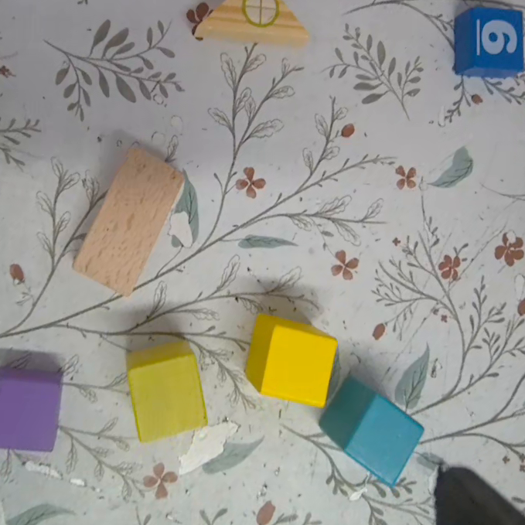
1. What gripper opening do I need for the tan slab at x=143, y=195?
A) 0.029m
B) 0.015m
A
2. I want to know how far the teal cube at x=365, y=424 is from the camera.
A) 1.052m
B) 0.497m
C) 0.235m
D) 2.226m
C
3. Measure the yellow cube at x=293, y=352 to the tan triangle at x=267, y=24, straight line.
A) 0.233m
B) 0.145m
B
